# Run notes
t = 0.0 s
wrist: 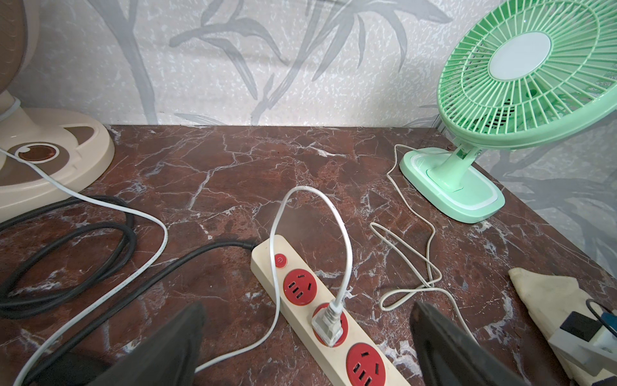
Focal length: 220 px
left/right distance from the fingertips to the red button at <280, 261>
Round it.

left: 3 centimetres

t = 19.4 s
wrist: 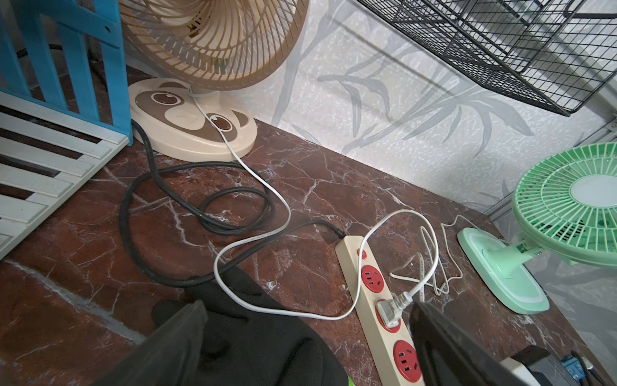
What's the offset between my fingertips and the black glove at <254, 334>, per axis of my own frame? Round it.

left: 5 centimetres, then down: 12 centimetres, then forward: 7 centimetres

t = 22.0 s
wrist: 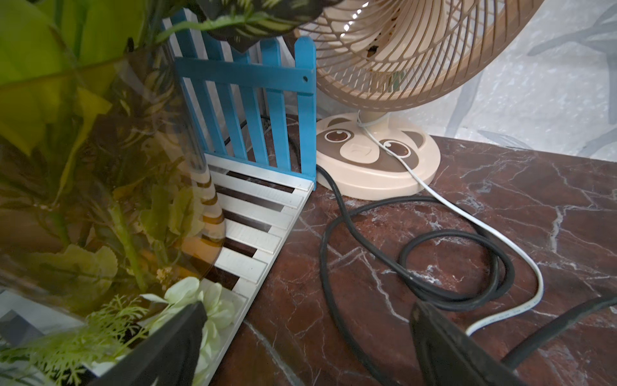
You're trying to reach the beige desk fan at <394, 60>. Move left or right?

right

